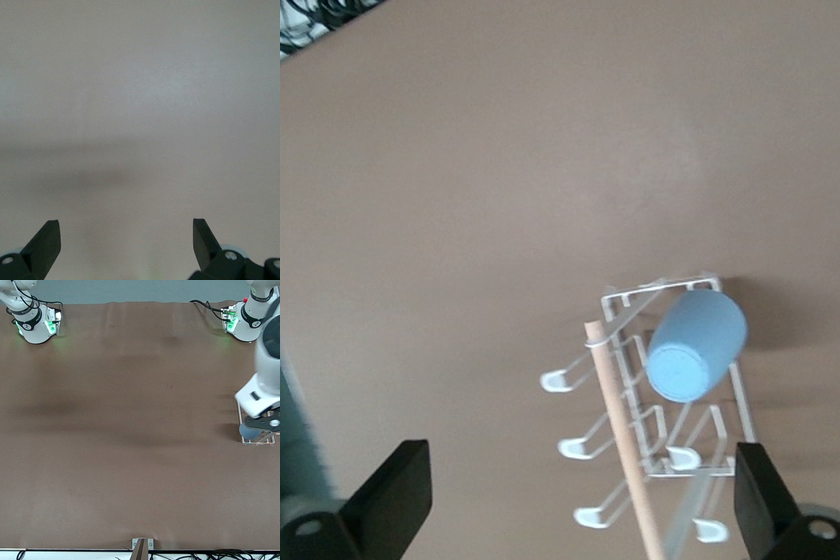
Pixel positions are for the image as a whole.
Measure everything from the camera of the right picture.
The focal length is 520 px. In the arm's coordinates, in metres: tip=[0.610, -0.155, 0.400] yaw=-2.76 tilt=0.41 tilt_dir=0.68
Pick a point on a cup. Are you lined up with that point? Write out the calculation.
Cup: pixel (698, 345)
Where the gripper would land: (756, 261)
Gap right in the picture ≈ -0.023 m
Gap up in the picture ≈ -0.041 m
Picture right, in the arm's axes = (cos(yaw), sin(yaw)) = (cos(-2.76), sin(-2.76)) = (-0.928, -0.372)
Picture up, in the arm's axes = (-sin(yaw), cos(yaw)) = (0.372, -0.928)
Move = gap right · picture right + gap up · picture up = -0.023 · (-0.928, -0.372) + (-0.041) · (0.372, -0.928) = (0.006, 0.047) m
Goal = tip + move = (0.610, -0.155) + (0.006, 0.047) = (0.616, -0.108) m
Distance to move = √(0.006² + 0.047²) = 0.047 m
Lined up (within 0.02 m)? 0.047 ≥ 0.02, so no
